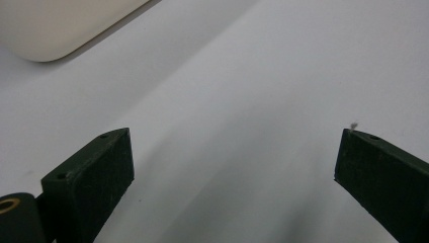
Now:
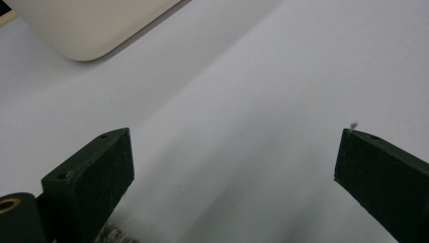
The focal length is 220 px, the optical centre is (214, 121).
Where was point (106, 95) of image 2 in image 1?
[67, 99]
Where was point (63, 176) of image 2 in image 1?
on the gripper
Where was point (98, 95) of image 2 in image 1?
[58, 99]
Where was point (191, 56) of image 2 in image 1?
[159, 57]
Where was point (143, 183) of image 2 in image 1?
hidden
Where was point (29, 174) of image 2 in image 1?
out of view
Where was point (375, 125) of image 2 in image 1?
hidden
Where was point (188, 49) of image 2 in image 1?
[156, 50]
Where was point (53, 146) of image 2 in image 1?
[3, 155]
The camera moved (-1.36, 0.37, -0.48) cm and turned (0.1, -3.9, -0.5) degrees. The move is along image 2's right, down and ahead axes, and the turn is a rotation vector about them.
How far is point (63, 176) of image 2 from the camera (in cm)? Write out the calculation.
In image 1: it moves with the camera, so can't triangulate
Depth by eye ≈ 6.0 cm
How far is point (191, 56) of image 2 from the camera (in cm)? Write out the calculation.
In image 1: (159, 57)
Lens distortion: small
With the camera's turn undone = (159, 57) rotated by (-0.1, 3.9, 0.5) degrees = (175, 58)
Disparity in x = 175 - 191 = -16 px
Pixels from centre = 175 - 214 = -39 px
Depth = (focal length × move right - pixels from centre × move ahead) / disparity = (220 × (-1.36) - (-39) × (-0.48)) / (-16) = (-299.2 - 18.72) / (-16) = -317.92 / (-16) = 19.9 cm
